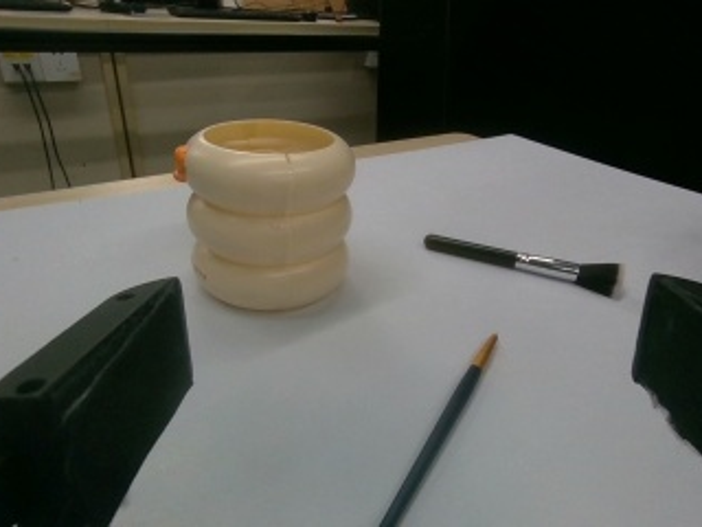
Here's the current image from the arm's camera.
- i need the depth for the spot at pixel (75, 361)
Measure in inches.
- About 2.4 inches
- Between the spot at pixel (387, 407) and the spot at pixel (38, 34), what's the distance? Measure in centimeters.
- About 104.0 centimeters
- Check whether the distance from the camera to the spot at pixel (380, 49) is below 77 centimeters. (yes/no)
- No
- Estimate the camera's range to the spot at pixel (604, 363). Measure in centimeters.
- About 27.3 centimeters
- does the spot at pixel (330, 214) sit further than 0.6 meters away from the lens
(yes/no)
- No
